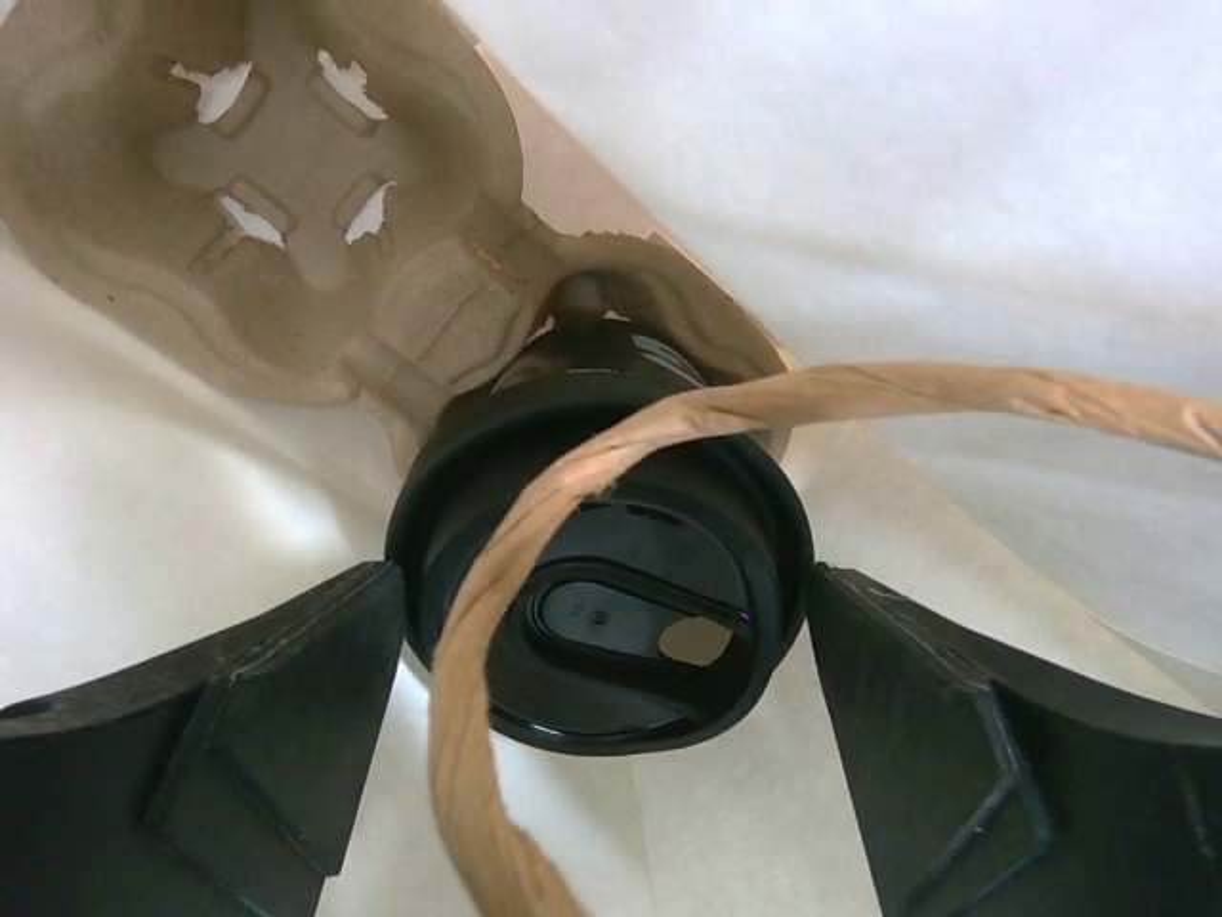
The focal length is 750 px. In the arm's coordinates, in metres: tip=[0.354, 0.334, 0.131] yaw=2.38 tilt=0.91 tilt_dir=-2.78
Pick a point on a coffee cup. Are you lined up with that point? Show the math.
Coffee cup: pixel (631, 633)
Spot straight below the gripper: (592, 550)
Offset right in the picture ≈ 0.005 m
Offset up in the picture ≈ -0.015 m
Picture right, in the arm's axes = (cos(yaw), sin(yaw)) = (cos(2.38), sin(2.38)) = (-0.724, 0.690)
Picture up, in the arm's axes = (-sin(yaw), cos(yaw)) = (-0.690, -0.724)
Move = offset right × picture right + offset up × picture up = 0.005 × (-0.724, 0.690) + (-0.015) × (-0.690, -0.724) = (0.007, 0.014) m
Goal = tip + move = (0.354, 0.334) + (0.007, 0.014) = (0.361, 0.348) m
Distance to move = √(0.007² + 0.014²) = 0.016 m
Lined up (within 0.02 m)? 0.016 < 0.02, so yes
